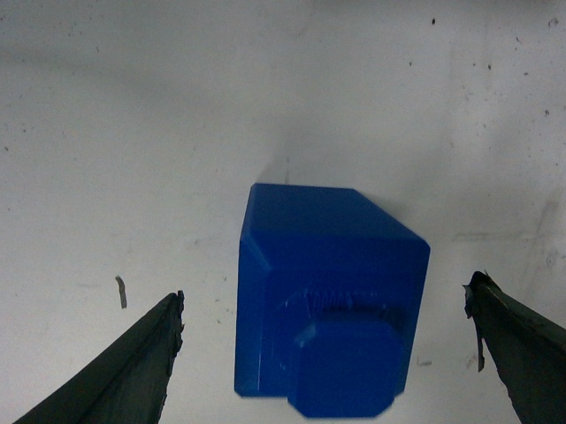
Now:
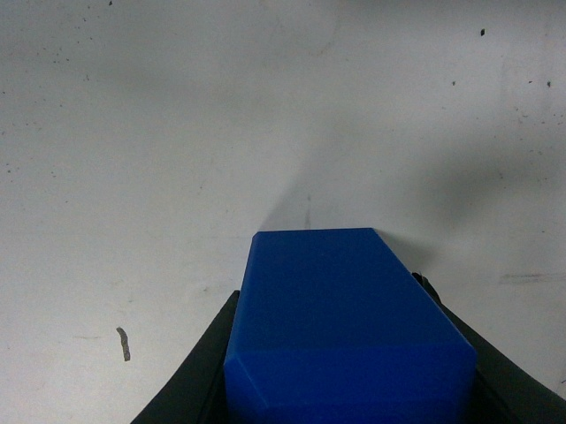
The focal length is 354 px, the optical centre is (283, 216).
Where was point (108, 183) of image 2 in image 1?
[112, 143]
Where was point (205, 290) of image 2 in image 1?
[196, 242]
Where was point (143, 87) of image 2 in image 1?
[146, 59]
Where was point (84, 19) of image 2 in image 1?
out of view
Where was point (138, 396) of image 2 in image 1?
hidden
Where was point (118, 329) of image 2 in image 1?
[116, 277]
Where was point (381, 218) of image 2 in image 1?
[350, 180]
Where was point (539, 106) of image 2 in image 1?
[483, 85]
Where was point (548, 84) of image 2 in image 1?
[489, 67]
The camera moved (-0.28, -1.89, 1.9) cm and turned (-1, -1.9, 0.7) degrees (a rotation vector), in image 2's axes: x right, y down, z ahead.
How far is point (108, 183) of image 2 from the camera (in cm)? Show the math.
Same point in image 1: (112, 143)
Lens distortion: small
Without the rotation = (112, 143) rotated by (1, 1.9, -0.7) degrees = (125, 140)
Disparity in y = 140 - 183 = -43 px
Pixels from centre = 140 - 216 = -76 px
Depth = (focal length × move down - pixels from centre × move ahead) / disparity = (354 × (-1.89) - (-76) × 1.9) / (-43) = (-669.06 - (-144.4)) / (-43) = -524.66 / (-43) = 12.2 cm
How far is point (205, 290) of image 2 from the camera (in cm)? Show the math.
Same point in image 1: (196, 242)
Lens distortion: small
Without the rotation = (196, 242) rotated by (1, 1.9, -0.7) degrees = (209, 237)
Disparity in y = 237 - 290 = -53 px
Pixels from centre = 237 - 216 = 21 px
Depth = (focal length × move down - pixels from centre × move ahead) / disparity = (354 × (-1.89) - 21 × 1.9) / (-53) = (-669.06 - 39.9) / (-53) = -708.96 / (-53) = 13.4 cm
